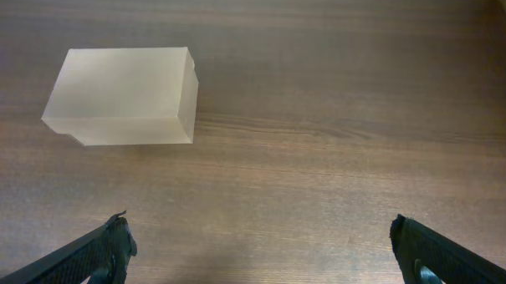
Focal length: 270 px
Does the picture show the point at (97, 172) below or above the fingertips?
above
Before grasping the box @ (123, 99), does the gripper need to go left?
yes
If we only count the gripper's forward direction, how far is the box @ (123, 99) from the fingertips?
12.1 inches
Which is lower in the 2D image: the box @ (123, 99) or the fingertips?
the fingertips
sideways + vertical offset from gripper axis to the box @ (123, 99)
left: 8.3 inches, down: 1.9 inches
